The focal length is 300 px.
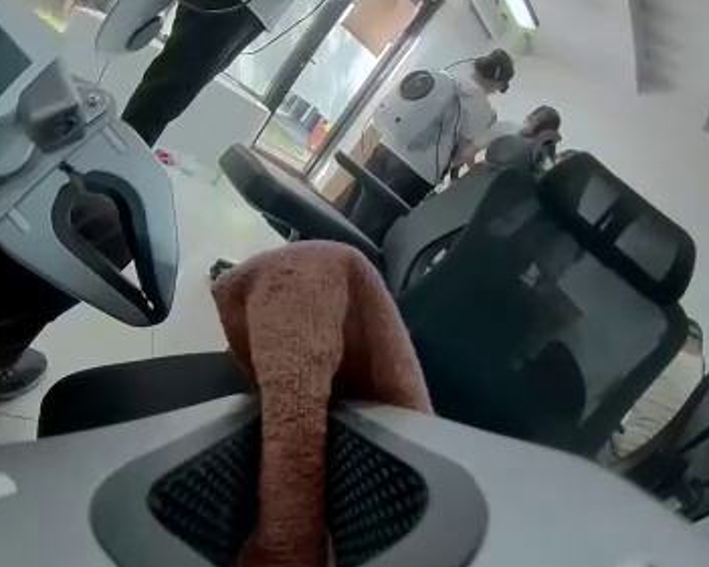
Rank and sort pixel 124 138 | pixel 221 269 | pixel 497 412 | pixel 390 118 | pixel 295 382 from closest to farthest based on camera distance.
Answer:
pixel 295 382, pixel 124 138, pixel 497 412, pixel 221 269, pixel 390 118

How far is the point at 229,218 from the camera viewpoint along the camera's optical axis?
155.3 centimetres

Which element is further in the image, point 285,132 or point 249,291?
point 285,132

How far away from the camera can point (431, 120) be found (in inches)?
51.98

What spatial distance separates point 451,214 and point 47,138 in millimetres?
999

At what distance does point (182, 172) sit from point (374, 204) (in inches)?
57.27

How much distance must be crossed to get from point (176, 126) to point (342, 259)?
2169 mm

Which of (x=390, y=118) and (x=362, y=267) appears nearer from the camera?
(x=362, y=267)

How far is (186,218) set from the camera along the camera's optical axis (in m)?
1.264

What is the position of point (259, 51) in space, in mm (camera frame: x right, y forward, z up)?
(-766, 2110, 2019)

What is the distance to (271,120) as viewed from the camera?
8.914ft

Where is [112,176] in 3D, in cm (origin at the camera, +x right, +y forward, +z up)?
(-12.3, 12.0, 5.3)

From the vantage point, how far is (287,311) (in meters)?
0.095

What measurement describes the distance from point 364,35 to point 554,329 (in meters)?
3.269

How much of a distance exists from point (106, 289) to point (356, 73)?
3.455 m

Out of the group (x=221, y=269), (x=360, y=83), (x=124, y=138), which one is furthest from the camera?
(x=360, y=83)

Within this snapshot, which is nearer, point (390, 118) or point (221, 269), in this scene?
point (221, 269)

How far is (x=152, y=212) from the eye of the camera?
13.9 centimetres

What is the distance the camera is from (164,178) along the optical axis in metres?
0.140

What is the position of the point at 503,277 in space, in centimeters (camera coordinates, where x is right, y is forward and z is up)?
(28.0, 56.2, 0.7)

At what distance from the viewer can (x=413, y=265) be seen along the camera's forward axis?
2.937 ft

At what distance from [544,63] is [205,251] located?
366.5 cm

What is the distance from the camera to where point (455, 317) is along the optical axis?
543 millimetres
